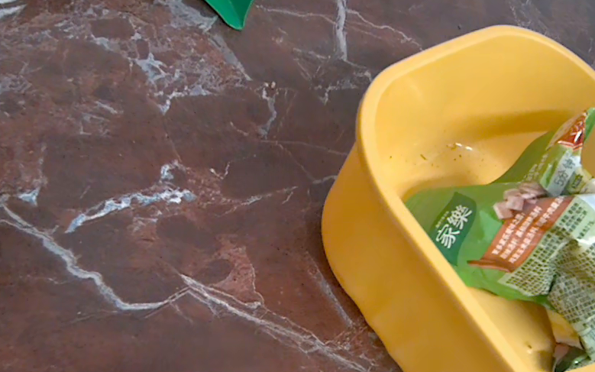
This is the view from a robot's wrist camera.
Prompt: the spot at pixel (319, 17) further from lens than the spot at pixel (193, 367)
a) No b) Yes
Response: b

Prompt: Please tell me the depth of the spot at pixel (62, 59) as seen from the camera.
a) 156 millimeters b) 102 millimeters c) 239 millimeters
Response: c

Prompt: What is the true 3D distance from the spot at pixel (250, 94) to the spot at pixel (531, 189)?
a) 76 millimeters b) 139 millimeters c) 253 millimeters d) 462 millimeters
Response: b

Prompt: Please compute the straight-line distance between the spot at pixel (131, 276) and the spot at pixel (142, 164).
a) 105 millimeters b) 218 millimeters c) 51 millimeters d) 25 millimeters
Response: c

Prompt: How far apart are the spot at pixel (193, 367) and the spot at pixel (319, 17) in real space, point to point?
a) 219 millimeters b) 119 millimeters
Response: a

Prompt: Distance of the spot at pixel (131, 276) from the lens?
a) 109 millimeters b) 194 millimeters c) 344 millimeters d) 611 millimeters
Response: b

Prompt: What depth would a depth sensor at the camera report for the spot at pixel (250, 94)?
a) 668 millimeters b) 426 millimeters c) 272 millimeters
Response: c

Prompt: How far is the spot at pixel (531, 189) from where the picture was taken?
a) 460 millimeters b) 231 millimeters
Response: b

